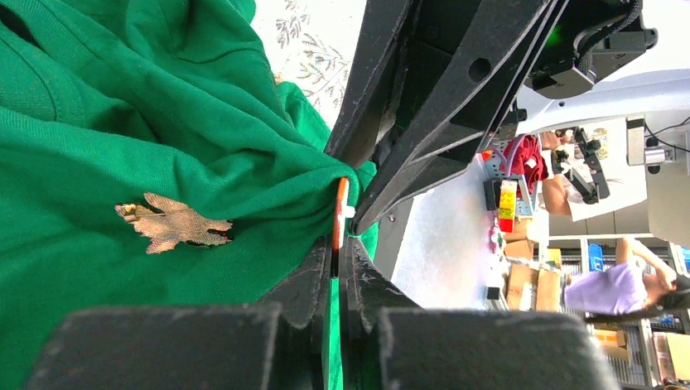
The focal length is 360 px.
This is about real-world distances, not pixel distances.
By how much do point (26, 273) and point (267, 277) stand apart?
9.5 cm

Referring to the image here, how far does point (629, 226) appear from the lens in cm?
376.9

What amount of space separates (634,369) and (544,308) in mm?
2594

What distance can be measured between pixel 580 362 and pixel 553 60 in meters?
0.254

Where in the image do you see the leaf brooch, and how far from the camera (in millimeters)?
(171, 223), 164 millimeters

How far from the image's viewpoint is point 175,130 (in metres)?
0.168

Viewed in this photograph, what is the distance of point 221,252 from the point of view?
0.163 metres

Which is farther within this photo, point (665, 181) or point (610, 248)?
point (610, 248)

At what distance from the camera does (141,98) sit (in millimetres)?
169

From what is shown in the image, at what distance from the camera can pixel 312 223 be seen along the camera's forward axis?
0.149 m

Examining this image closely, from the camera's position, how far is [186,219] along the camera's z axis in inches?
6.49

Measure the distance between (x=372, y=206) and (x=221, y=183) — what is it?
0.060 meters

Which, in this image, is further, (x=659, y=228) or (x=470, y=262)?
(x=659, y=228)

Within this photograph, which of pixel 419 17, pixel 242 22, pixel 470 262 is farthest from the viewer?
pixel 470 262

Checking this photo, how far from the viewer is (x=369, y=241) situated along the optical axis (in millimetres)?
362

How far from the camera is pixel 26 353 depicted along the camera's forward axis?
0.470ft

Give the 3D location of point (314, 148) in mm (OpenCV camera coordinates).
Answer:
(-12, -19, 145)

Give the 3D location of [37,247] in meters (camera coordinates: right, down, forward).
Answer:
(-0.125, 0.021, 0.143)
